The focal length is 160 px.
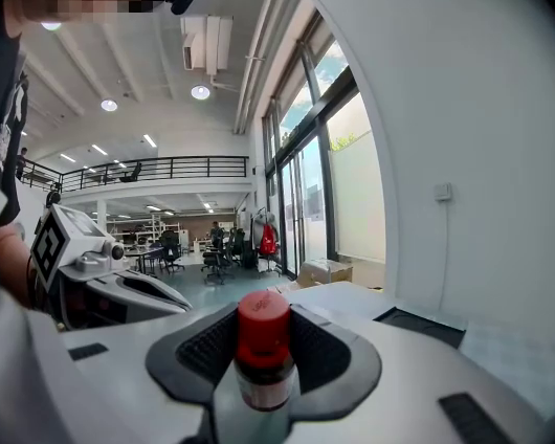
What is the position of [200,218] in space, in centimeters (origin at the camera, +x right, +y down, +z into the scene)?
(-320.9, -17.3, 614.9)

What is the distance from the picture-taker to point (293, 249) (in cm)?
294.6

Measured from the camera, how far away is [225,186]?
4856 millimetres

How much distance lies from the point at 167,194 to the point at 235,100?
154.57 inches

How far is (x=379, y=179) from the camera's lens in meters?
1.303

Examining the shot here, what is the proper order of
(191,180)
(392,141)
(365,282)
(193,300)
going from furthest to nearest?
(191,180) → (193,300) → (365,282) → (392,141)

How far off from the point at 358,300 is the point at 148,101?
7646mm

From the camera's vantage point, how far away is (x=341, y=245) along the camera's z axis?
6.043 feet

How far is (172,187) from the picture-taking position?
4335 mm

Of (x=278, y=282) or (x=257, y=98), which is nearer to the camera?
(x=278, y=282)

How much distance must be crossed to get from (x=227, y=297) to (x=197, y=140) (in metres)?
5.205

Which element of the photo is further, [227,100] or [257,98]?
[227,100]

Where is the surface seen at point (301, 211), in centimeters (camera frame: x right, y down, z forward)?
(40.1, -18.8, 267.2)

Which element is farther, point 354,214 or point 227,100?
point 227,100

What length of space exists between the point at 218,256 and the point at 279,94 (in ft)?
14.021

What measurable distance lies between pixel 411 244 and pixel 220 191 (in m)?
4.929

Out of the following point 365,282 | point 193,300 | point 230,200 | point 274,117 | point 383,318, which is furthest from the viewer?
point 230,200

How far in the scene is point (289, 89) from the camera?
10.269 ft

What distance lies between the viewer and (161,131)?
14.718 feet

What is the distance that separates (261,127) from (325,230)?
400.5 cm

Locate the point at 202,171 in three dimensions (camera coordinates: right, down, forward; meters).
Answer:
(-2.479, -1.724, 4.832)

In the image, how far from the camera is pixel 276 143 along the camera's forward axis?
3.641 meters

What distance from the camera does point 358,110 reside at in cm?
141.0
